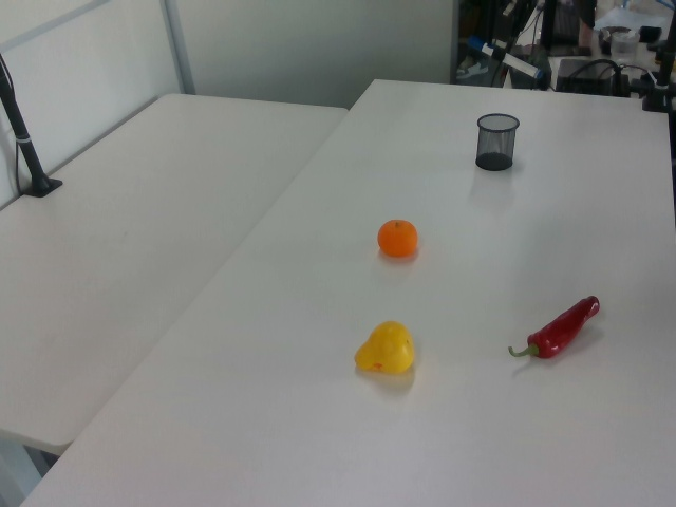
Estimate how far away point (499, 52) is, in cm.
110.4
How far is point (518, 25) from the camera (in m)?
1.065
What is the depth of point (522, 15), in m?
1.054
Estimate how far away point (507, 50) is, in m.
1.102
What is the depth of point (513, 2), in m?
1.032
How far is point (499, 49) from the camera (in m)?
1.102
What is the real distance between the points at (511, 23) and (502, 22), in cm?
1.8
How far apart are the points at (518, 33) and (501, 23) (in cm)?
7.1
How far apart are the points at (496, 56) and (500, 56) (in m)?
0.006
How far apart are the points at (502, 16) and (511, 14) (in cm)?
1.5
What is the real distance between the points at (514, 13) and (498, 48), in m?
0.068
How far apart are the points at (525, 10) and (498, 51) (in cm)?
8.1
